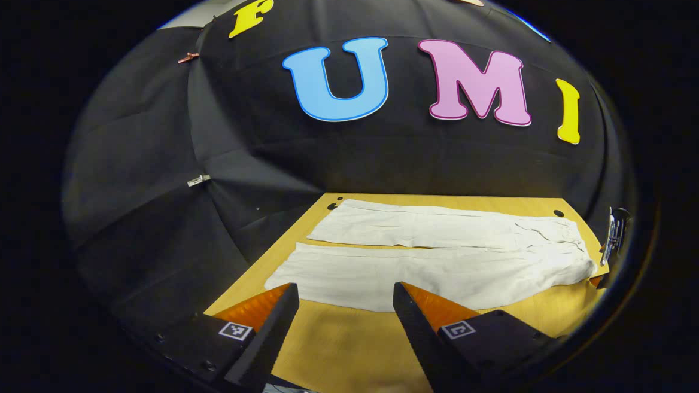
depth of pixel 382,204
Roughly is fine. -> About 657 millimetres
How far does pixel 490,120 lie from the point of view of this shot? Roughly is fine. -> About 407 millimetres
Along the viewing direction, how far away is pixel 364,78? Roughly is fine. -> About 444 millimetres
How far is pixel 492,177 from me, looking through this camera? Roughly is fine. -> About 513 millimetres
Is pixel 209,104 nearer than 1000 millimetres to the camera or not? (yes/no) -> Yes
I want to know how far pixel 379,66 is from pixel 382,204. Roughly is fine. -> About 508 millimetres
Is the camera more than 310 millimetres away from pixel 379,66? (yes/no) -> Yes
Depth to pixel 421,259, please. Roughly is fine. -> About 403 millimetres
